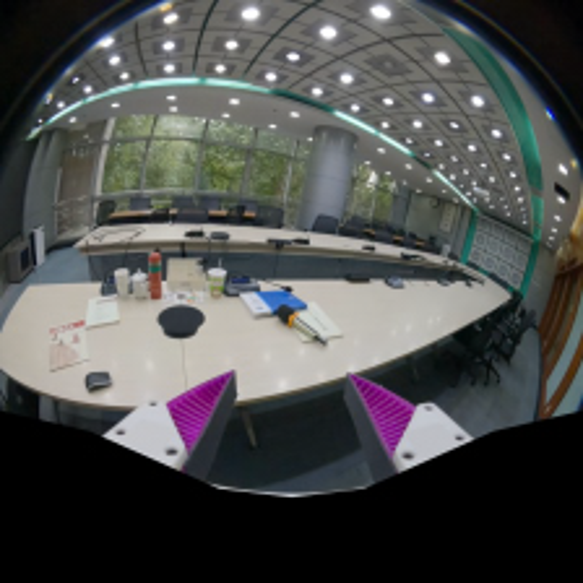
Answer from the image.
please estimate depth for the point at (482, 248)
21.0 feet or so.

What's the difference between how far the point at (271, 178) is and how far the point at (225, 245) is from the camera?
11.4 feet behind.

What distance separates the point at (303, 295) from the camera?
Maybe 4.4 feet.

